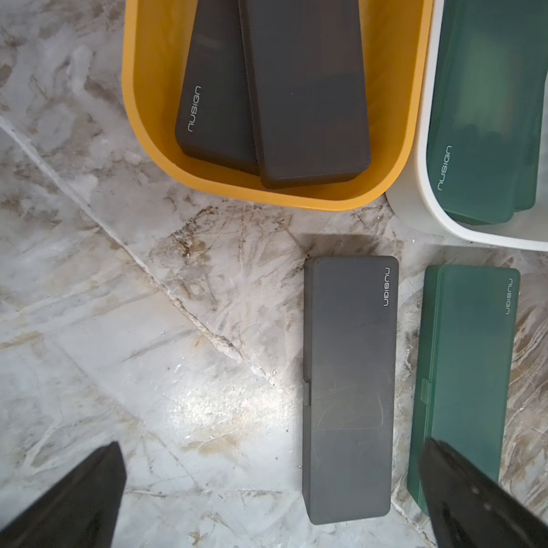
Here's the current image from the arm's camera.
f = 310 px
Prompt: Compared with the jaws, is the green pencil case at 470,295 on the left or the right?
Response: right

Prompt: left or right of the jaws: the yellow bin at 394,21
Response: right

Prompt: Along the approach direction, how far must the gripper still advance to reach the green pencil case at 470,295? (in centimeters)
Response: 15.0

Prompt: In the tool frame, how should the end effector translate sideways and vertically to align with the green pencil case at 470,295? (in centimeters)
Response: right by 15.6, down by 2.8

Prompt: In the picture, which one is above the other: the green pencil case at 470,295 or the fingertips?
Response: the green pencil case at 470,295

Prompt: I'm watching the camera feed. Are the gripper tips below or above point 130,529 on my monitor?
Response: above

